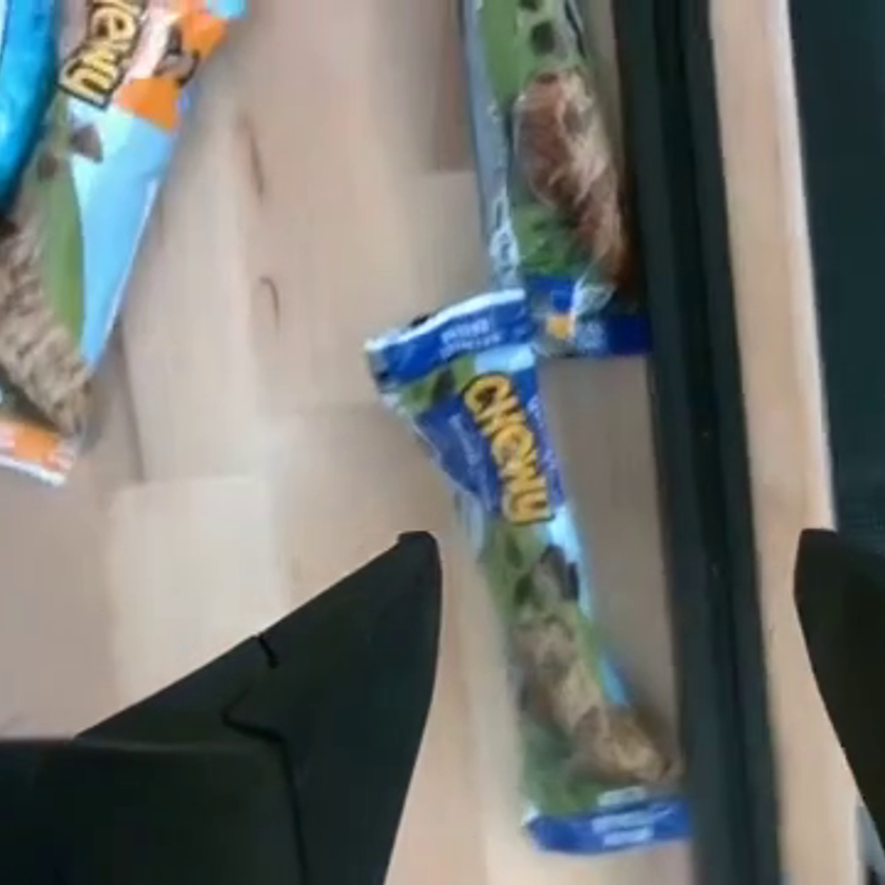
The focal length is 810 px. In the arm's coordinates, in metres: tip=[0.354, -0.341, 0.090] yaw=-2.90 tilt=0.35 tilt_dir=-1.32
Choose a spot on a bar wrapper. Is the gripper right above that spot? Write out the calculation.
Bar wrapper: at (453, 365)
Spot straight below the gripper: (605, 510)
Gap right in the image ~ -0.034 m
Gap up in the image ~ 0.034 m
Image right, in the arm's axes = (cos(yaw), sin(yaw)) = (cos(-2.90), sin(-2.90)) = (-0.971, -0.239)
Image up, in the arm's axes = (-sin(yaw), cos(yaw)) = (0.239, -0.971)
Move = gap right * image right + gap up * image up = -0.034 * (-0.971, -0.239) + 0.034 * (0.239, -0.971) = (0.041, -0.025) m
Target = tip + move = (0.354, -0.341) + (0.041, -0.025) = (0.395, -0.366) m
Length of the move = sqrt(0.041**2 + (-0.025)**2) = 0.048 m
Lined up (within 0.02 m)? 0.048 >= 0.02, so no
